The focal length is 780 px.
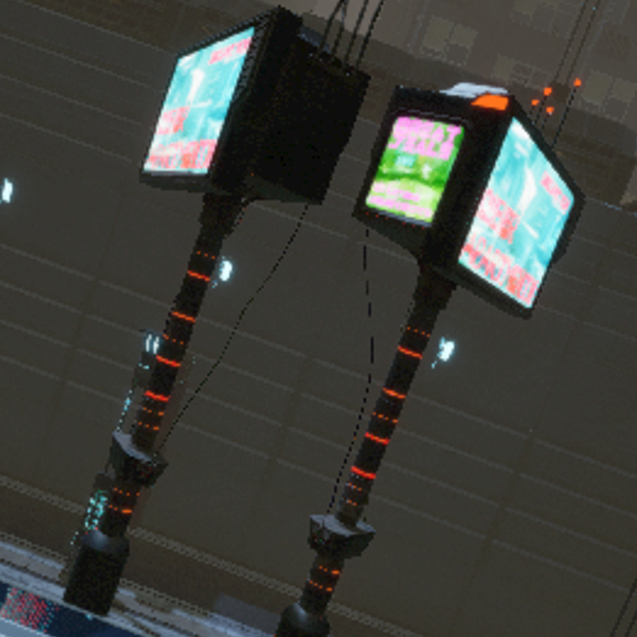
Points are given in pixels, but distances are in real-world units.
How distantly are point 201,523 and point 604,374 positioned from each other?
11.1m

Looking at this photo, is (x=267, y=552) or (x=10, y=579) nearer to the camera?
(x=10, y=579)

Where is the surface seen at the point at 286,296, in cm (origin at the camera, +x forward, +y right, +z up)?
(2044, -88, 45)

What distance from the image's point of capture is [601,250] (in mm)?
20022

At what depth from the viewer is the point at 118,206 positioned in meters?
20.6

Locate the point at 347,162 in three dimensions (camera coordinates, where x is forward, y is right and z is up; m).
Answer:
(20.20, 0.65, 3.75)

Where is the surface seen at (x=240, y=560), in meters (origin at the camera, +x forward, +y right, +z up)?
(20.41, -2.15, -6.62)

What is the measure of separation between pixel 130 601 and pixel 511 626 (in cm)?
1034

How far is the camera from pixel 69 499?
67.4 feet

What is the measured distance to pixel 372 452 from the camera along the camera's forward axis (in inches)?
325

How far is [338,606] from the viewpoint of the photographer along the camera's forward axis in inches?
786

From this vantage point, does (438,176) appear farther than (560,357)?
No

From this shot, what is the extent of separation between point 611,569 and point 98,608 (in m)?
15.7

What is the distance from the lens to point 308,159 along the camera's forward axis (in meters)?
7.38

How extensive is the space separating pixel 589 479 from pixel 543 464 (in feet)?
3.98

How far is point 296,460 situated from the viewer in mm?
20181

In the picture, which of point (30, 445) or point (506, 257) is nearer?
point (506, 257)

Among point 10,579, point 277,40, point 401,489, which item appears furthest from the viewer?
point 401,489

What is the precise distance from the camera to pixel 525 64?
3151 cm

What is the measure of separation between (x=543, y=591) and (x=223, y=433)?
9360 millimetres

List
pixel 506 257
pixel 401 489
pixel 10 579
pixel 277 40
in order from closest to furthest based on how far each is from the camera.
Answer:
pixel 277 40
pixel 506 257
pixel 10 579
pixel 401 489

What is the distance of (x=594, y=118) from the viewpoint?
2103cm

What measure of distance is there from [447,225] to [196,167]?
239cm
